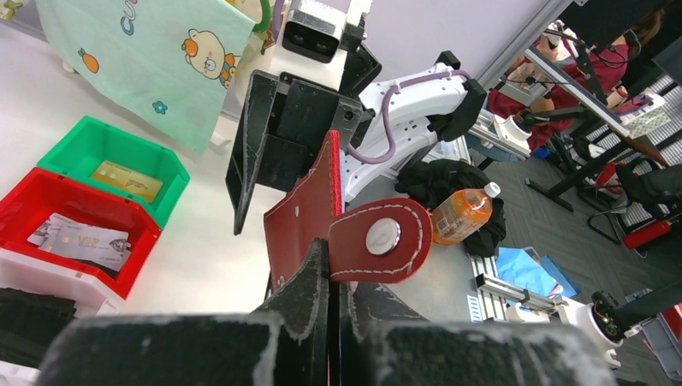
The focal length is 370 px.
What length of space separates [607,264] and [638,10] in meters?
3.24

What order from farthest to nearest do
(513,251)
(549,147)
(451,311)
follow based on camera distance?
(549,147) → (513,251) → (451,311)

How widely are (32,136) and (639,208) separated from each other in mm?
4915

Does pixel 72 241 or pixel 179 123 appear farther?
pixel 179 123

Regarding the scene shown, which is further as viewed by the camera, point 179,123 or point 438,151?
point 438,151

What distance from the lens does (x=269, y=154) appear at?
1.058ft

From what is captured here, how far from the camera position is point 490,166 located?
335.4 cm

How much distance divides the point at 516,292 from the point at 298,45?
87.6cm

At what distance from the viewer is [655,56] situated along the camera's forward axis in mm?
3795

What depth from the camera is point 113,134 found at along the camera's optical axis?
599mm

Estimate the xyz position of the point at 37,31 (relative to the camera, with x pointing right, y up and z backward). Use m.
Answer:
(-0.587, 0.313, -0.709)

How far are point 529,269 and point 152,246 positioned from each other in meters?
2.21

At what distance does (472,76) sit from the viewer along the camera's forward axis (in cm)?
80.9

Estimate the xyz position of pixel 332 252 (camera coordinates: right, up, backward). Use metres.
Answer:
(-0.003, -0.019, -0.116)

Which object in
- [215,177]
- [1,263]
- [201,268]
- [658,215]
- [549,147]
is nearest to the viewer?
[1,263]

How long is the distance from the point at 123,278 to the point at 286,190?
31.3 centimetres

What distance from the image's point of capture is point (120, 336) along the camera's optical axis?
0.110 ft

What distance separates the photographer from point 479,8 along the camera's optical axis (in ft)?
2.32

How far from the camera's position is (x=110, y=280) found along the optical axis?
0.48 metres

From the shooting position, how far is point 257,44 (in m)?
0.55

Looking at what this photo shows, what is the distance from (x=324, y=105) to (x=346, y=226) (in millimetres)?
212

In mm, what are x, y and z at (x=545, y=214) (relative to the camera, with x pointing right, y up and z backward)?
(1830, -192, -3295)

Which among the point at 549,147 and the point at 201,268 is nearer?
the point at 201,268
